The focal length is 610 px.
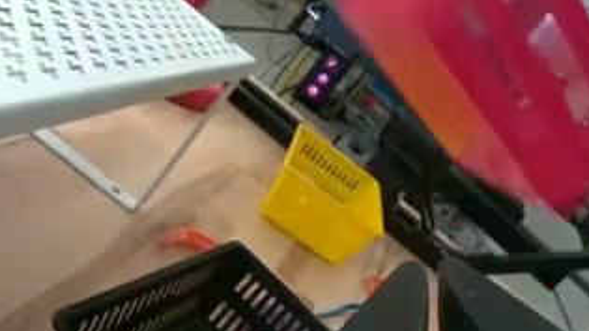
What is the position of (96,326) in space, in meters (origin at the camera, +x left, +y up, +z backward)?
(0.084, -0.070, -0.275)

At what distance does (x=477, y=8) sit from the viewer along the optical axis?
0.23 m

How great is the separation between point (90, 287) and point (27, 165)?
105 mm

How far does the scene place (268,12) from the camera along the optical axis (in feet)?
12.44

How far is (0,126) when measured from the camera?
0.18 meters

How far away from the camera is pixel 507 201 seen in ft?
3.53

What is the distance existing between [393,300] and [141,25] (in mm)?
260

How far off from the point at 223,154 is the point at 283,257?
150mm

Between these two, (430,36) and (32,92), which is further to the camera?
(430,36)

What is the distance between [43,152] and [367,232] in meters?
0.27

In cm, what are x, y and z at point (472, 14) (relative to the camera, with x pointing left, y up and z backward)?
(-6.9, 5.9, -23.0)

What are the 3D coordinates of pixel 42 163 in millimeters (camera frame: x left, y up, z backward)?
(163, 1, -423)

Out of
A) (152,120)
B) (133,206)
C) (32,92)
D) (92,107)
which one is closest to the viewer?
(32,92)

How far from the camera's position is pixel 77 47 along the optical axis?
0.799 feet

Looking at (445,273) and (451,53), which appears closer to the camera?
(445,273)

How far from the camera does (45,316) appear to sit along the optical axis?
0.32m

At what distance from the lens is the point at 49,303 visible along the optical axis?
12.86 inches

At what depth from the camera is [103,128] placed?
1.687 feet

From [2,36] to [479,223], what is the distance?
99.5cm

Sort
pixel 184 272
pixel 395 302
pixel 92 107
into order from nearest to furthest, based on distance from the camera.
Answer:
pixel 395 302 < pixel 92 107 < pixel 184 272

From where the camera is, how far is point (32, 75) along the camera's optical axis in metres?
0.20

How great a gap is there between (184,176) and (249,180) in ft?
0.32

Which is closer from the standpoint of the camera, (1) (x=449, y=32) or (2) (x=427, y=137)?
(1) (x=449, y=32)
